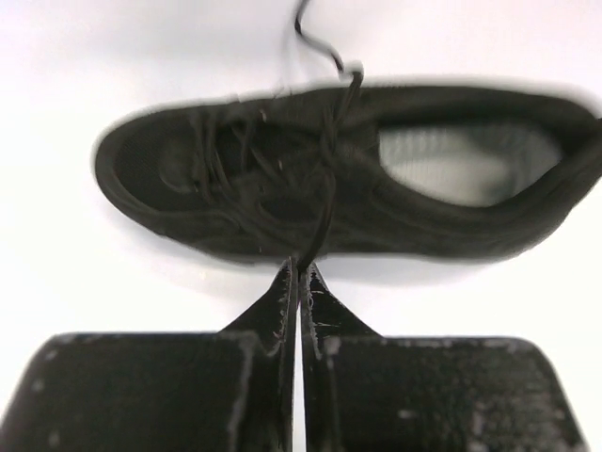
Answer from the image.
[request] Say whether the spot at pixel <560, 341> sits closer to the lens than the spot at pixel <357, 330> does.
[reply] No
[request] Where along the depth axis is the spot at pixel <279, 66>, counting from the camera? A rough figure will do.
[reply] 27 centimeters
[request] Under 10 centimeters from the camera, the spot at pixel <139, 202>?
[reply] No
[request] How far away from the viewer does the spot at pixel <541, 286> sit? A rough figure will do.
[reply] 24 centimeters
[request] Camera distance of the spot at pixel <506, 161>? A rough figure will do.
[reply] 19 centimeters
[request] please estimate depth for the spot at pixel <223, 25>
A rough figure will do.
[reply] 28 centimeters
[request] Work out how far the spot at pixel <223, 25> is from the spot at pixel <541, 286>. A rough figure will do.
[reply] 29 centimeters
